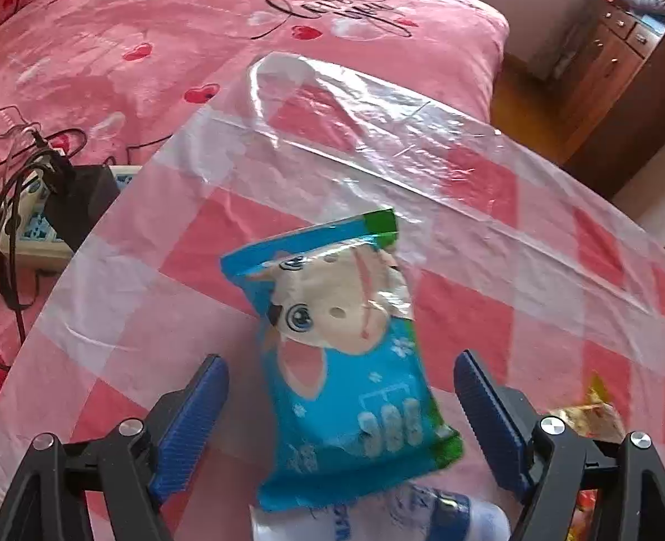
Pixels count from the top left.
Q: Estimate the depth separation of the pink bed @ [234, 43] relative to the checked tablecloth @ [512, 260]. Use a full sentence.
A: From the camera, the pink bed @ [234, 43] is more distant than the checked tablecloth @ [512, 260] by 0.235 metres.
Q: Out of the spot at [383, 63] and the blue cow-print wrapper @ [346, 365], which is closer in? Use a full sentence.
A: In this photo, of the spot at [383, 63] and the blue cow-print wrapper @ [346, 365], the one closer to the camera is the blue cow-print wrapper @ [346, 365].
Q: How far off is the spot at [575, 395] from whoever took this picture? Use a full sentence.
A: The scene depth at the spot at [575, 395] is 0.143 metres.
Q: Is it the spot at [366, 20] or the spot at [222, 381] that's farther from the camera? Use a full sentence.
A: Given the spot at [366, 20] and the spot at [222, 381], the farther one from the lens is the spot at [366, 20].
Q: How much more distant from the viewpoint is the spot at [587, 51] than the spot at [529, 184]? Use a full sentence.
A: The additional distance from the camera to the spot at [587, 51], beyond the spot at [529, 184], is 0.919 metres.
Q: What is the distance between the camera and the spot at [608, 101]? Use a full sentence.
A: The camera is separated from the spot at [608, 101] by 0.894 metres.
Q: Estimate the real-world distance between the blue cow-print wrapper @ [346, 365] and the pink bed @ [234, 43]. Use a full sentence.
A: As the crow flies, the blue cow-print wrapper @ [346, 365] to the pink bed @ [234, 43] is 0.503 metres.
